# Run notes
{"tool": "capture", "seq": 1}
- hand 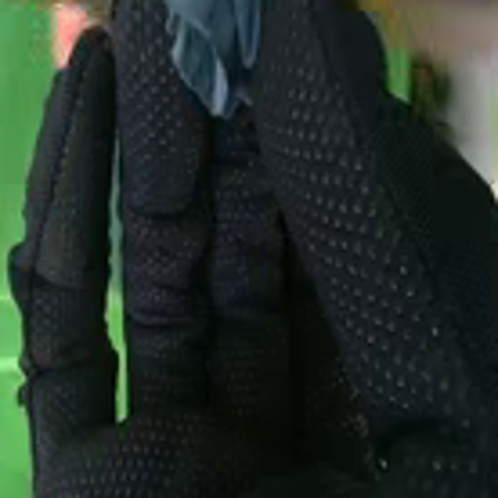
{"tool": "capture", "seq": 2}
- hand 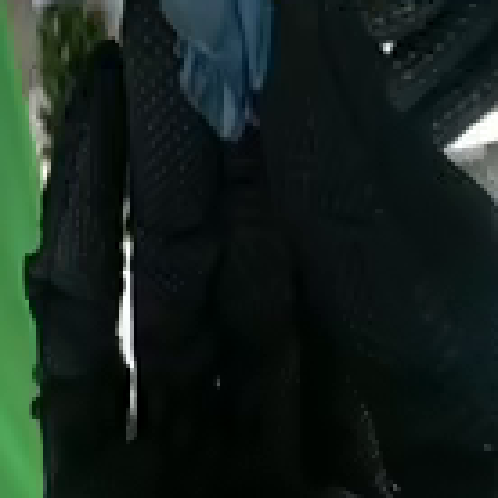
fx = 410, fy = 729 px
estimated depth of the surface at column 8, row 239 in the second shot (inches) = 45
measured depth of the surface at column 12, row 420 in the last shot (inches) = 46
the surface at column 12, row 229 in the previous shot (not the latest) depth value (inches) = 45
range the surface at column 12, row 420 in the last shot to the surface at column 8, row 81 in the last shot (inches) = 23
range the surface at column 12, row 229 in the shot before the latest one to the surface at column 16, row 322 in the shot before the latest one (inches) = 6
